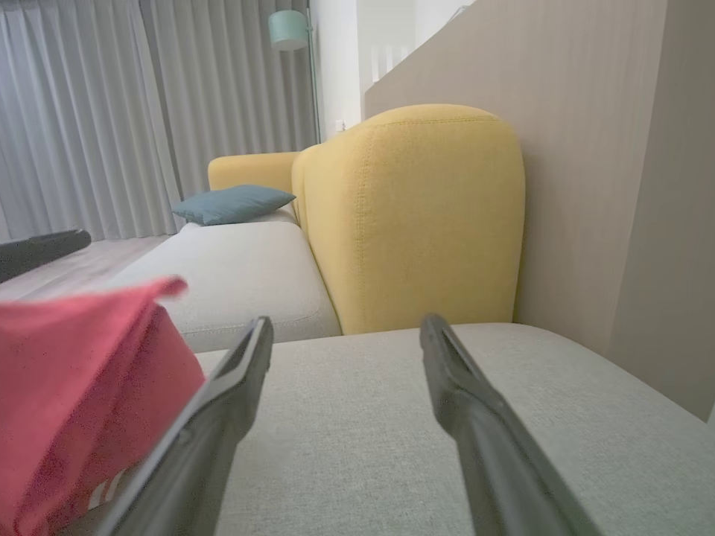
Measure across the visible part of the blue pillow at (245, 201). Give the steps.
Real span ≈ 53.9 cm
Opposite edges: (180, 215), (290, 193)
Apparent span = √((290 - 180)² + (215 - 193)²) = 112 px
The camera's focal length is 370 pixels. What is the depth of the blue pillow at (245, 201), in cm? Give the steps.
Depth = focal length × real span / apparent span = 370 × 53.9 / 112 = 178.1 cm
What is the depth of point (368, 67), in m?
1.67
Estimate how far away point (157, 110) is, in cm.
325.7
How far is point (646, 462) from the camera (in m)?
0.27
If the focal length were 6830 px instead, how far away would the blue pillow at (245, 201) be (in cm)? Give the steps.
Depth = focal length × real span / apparent span = 6830 × 53.9 / 112 = 3286.9 cm
